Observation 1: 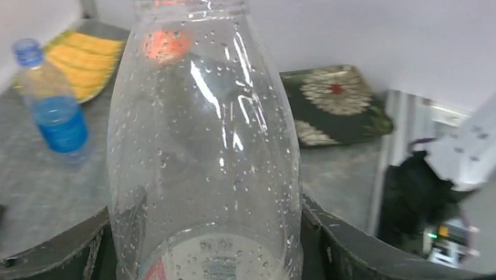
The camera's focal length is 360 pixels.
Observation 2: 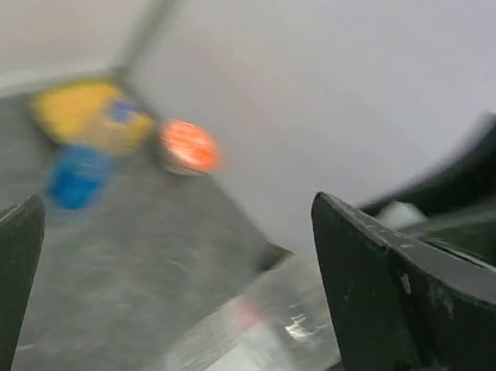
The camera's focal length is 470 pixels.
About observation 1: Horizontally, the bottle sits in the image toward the left.
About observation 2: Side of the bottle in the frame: left.
